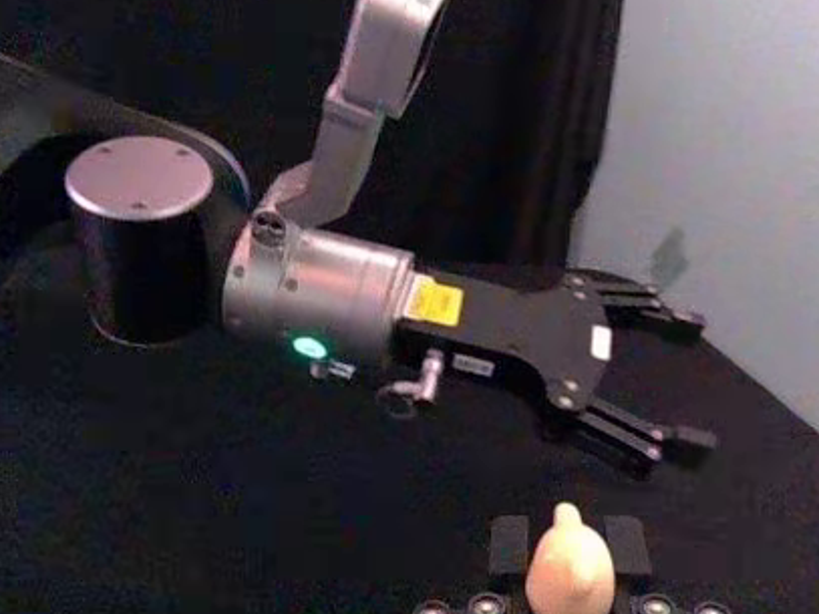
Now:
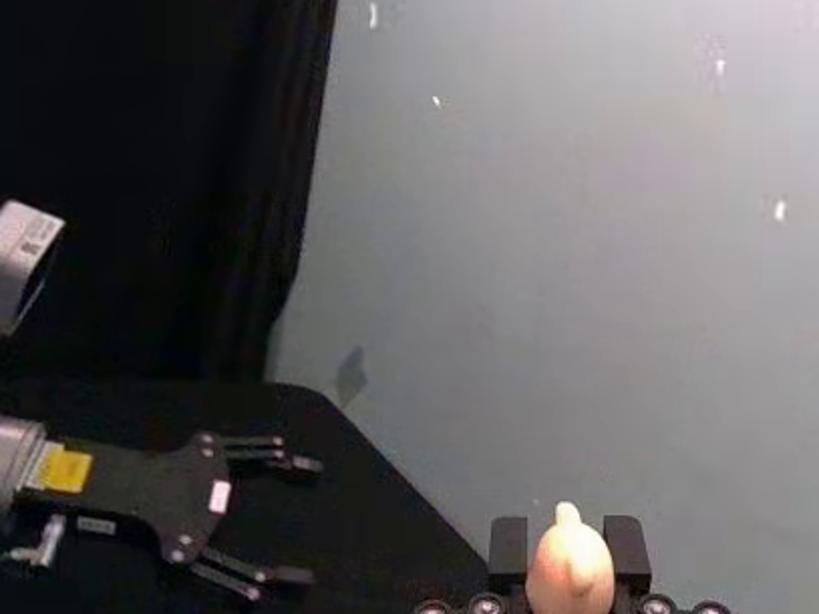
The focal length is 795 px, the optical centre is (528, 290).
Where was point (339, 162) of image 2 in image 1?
[649, 27]
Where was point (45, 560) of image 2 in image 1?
[428, 395]
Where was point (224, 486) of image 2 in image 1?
[603, 331]
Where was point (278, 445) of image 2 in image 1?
[652, 294]
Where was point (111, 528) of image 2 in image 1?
[489, 369]
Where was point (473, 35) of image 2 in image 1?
out of view
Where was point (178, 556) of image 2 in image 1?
[566, 402]
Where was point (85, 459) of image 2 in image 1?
[456, 294]
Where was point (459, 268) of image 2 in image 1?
[812, 122]
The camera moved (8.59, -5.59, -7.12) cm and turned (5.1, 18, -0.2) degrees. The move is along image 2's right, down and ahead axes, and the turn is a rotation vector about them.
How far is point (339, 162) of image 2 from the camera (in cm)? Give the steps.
In image 1: (649, 27)
Lens distortion: small
With the camera's turn undone = (649, 27) rotated by (-5.1, -18, 0.2) degrees = (398, 104)
Disparity in x = 398 - 339 = 59 px
Pixels from centre = 398 - 528 = -130 px
Depth = (focal length × move right - pixels from centre × move ahead) / disparity = (795 × 8.59 - (-130) × (-7.12)) / 59 = (6829.05 - 925.6) / 59 = 5903.45 / 59 = 100.1 cm
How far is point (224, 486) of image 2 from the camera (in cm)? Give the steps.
In image 1: (603, 331)
Lens distortion: small
With the camera's turn undone = (603, 331) rotated by (-5.1, -18, 0.2) degrees = (349, 404)
Disparity in x = 349 - 224 = 125 px
Pixels from centre = 349 - 528 = -179 px
Depth = (focal length × move right - pixels from centre × move ahead) / disparity = (795 × 8.59 - (-179) × (-7.12)) / 125 = (6829.05 - 1274.48) / 125 = 5554.57 / 125 = 44.4 cm
